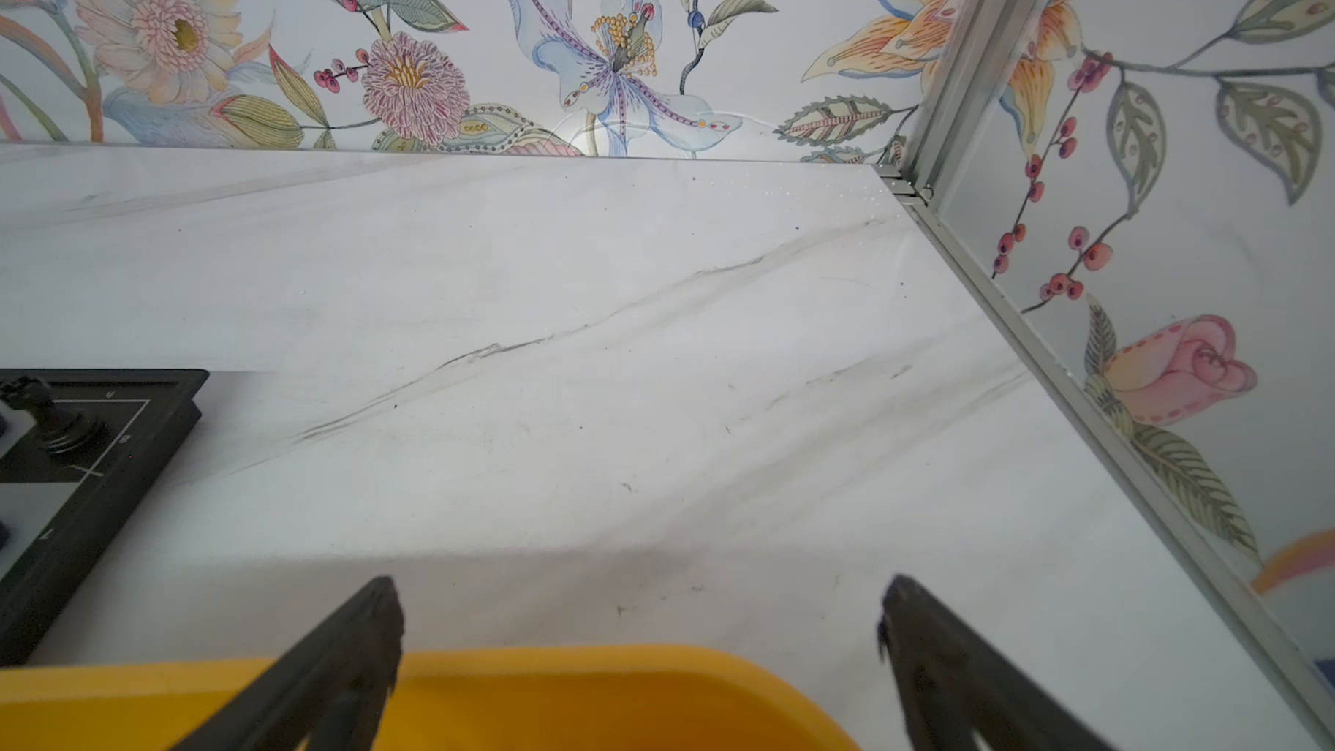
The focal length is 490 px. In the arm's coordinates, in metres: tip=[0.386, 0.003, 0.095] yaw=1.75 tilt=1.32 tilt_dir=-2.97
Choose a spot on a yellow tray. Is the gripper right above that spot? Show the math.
Yellow tray: at (599, 714)
Going straight down, the gripper lands at: (629, 641)
Offset right in the image ≈ -0.006 m
Offset up in the image ≈ -0.009 m
Image right, in the arm's axes = (cos(yaw), sin(yaw)) = (cos(1.75), sin(1.75)) = (-0.178, 0.984)
Image up, in the arm's axes = (-sin(yaw), cos(yaw)) = (-0.984, -0.178)
Move = offset right × image right + offset up × image up = -0.006 × (-0.178, 0.984) + (-0.009) × (-0.984, -0.178) = (0.010, -0.004) m
Target = tip + move = (0.386, 0.003) + (0.010, -0.004) = (0.396, -0.001) m
Length of the move = √(0.010² + (-0.004)²) = 0.011 m
Lined up (within 0.02 m)? 0.011 < 0.02, so yes
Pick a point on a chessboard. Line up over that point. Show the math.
Chessboard: at (63, 440)
Going straight down, the gripper lands at: (629, 641)
Offset right in the image ≈ -0.205 m
Offset up in the image ≈ 0.073 m
Image right, in the arm's axes = (cos(yaw), sin(yaw)) = (cos(1.75), sin(1.75)) = (-0.178, 0.984)
Image up, in the arm's axes = (-sin(yaw), cos(yaw)) = (-0.984, -0.178)
Move = offset right × image right + offset up × image up = -0.205 × (-0.178, 0.984) + 0.073 × (-0.984, -0.178) = (-0.035, -0.215) m
Target = tip + move = (0.386, 0.003) + (-0.035, -0.215) = (0.351, -0.212) m
Length of the move = √((-0.035)² + (-0.215)²) = 0.218 m
Already lined up (within 0.02 m)? 0.218 ≥ 0.02, so no
